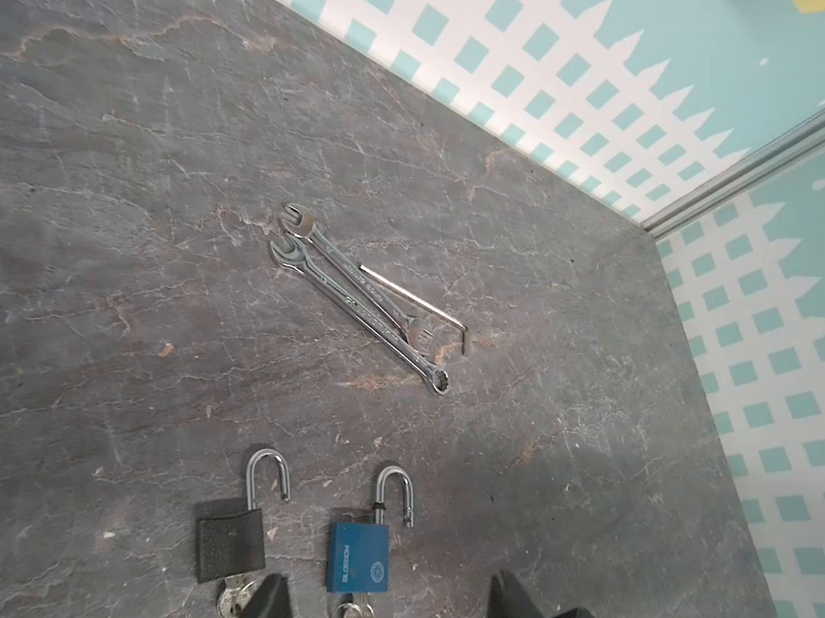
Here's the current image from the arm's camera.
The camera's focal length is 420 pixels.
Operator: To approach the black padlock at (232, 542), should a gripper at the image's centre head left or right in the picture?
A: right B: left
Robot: B
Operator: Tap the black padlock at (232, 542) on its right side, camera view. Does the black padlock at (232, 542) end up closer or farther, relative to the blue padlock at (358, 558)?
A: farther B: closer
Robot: A
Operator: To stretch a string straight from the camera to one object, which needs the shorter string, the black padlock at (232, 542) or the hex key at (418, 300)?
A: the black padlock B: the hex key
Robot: A
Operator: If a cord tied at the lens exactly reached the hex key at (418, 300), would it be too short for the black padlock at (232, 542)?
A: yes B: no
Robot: B
